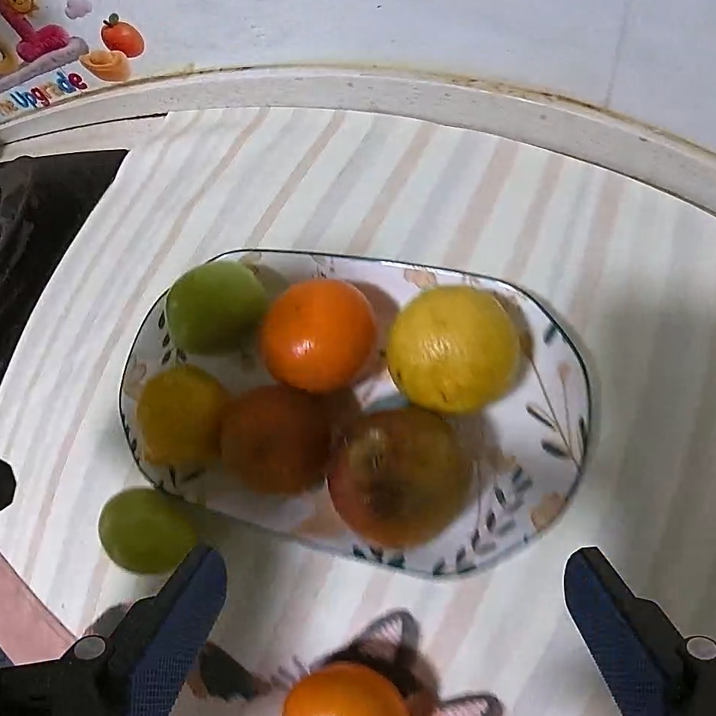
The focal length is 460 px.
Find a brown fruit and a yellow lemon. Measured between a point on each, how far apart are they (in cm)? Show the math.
Brown fruit: at (398, 479), depth ≈ 18.5 cm
Yellow lemon: at (453, 344), depth ≈ 19.4 cm
Difference across the image ≈ 6.0 cm
Depth difference = 19.4 − 18.5 = 0.9 cm
Total distance = √(difference across the image² + depth difference²) = √(6.0² + 0.9²) = 6.1 cm
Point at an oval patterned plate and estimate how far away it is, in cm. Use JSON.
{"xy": [527, 441], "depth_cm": 23.2}
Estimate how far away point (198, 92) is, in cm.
33.7
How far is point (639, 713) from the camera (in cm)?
6.8
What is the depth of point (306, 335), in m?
0.22
